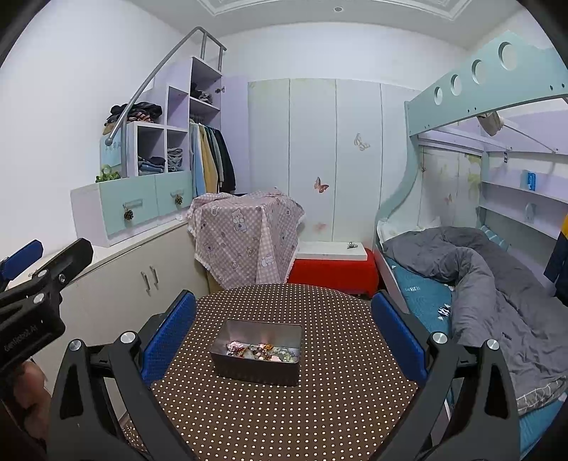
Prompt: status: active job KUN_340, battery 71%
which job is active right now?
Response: the active job is KUN_340.

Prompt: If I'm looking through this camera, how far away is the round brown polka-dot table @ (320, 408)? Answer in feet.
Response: ~0.8 feet

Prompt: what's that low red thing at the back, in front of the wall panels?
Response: a red bench or padded seat

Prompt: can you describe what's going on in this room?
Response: it looks like a bedroom with a bed on the right, pale wall panels at the back with butterflies on them, and shelves of clothes on the left. a brown dotted surface with an open bin on it sits in the middle. black gripper parts with blue pads show at the sides of the view.

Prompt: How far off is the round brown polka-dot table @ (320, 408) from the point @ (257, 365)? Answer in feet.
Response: ~0.4 feet

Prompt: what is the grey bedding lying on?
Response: the grey bedding is lying on the bed, over a blue sheet.

